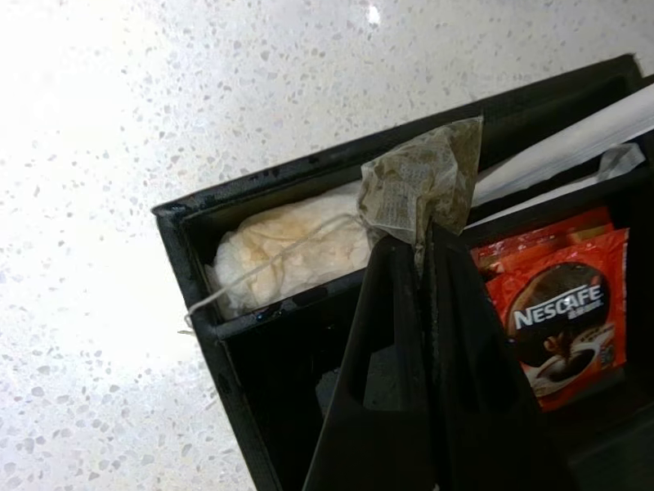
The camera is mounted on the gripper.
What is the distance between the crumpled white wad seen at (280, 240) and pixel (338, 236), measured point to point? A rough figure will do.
16 mm
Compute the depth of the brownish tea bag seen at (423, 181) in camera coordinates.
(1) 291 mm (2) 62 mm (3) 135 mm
3
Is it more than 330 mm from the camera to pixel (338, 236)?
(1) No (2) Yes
1
